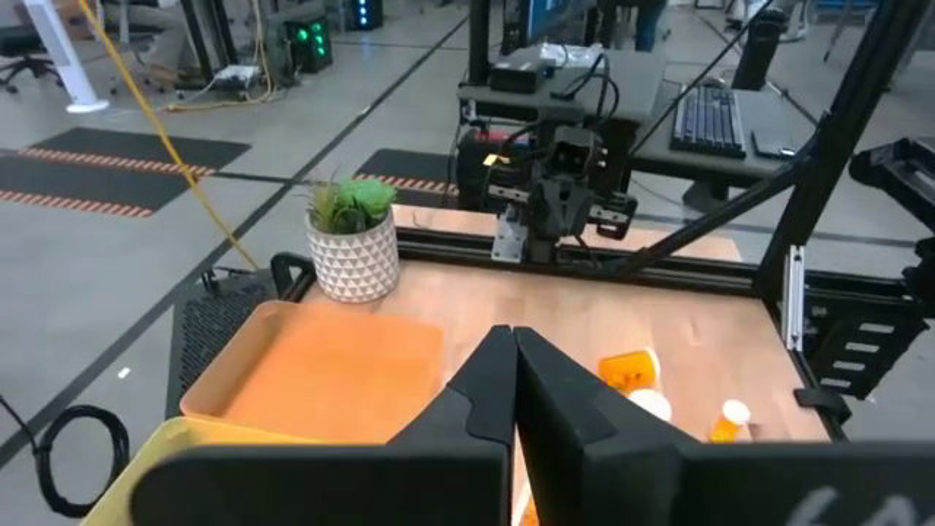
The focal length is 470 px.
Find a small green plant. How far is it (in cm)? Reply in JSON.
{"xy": [348, 203], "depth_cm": 66.5}
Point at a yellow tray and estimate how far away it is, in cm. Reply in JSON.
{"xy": [186, 431], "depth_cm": 49.1}
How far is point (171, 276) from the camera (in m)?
2.114
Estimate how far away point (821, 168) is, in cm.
61.8
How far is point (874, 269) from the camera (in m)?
2.223
